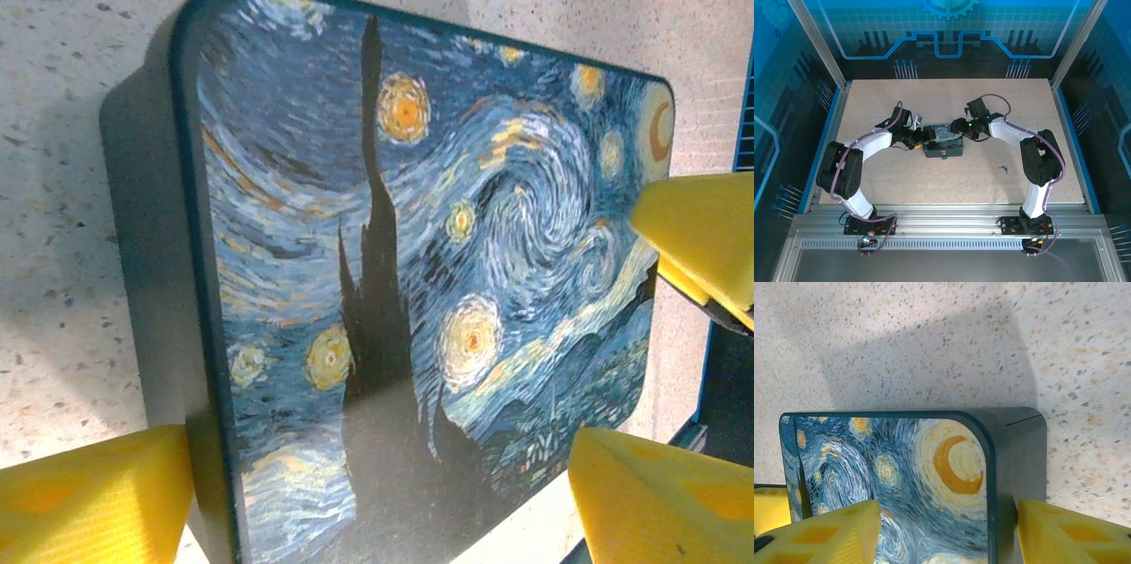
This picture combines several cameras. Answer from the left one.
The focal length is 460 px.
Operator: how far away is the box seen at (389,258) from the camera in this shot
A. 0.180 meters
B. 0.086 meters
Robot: B.
